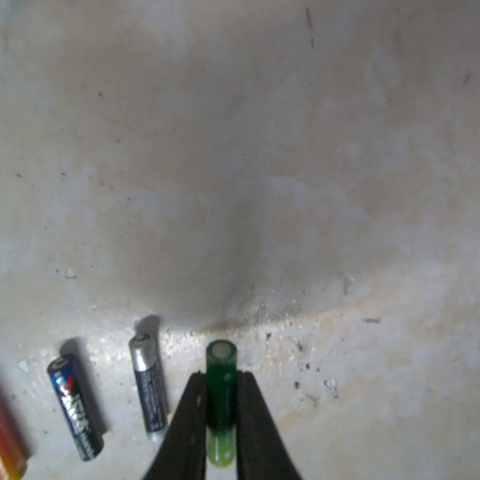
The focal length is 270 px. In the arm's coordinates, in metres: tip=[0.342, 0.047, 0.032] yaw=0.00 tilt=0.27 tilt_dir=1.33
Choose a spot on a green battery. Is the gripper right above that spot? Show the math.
Green battery: pixel (219, 357)
Where the gripper would land: (222, 391)
Offset right in the image ~ -0.002 m
Offset up in the image ~ 0.019 m
Image right, in the arm's axes = (cos(yaw), sin(yaw)) = (cos(0.00), sin(0.00)) = (1.000, 0.000)
Image up, in the arm's axes = (-sin(yaw), cos(yaw)) = (0.000, 1.000)
Move = offset right * image right + offset up * image up = -0.002 * (1.000, 0.000) + 0.019 * (0.000, 1.000) = (-0.002, 0.019) m
New position = tip + move = (0.342, 0.047) + (-0.002, 0.019) = (0.340, 0.066) m
Distance to move = sqrt((-0.002)**2 + 0.019**2) = 0.019 m
Lined up (within 0.02 m)? 0.019 < 0.02, so yes
